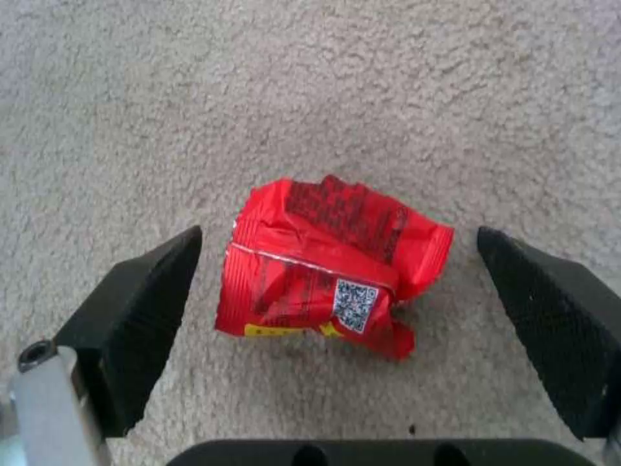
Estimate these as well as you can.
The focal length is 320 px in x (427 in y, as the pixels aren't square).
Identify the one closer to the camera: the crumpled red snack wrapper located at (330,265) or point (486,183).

the crumpled red snack wrapper located at (330,265)

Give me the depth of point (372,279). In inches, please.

4.0 inches

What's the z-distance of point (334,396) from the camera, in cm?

12.0 centimetres

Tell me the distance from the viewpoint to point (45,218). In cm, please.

15.4 centimetres

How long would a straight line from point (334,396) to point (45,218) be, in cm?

15.2 centimetres

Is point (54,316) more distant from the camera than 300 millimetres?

no

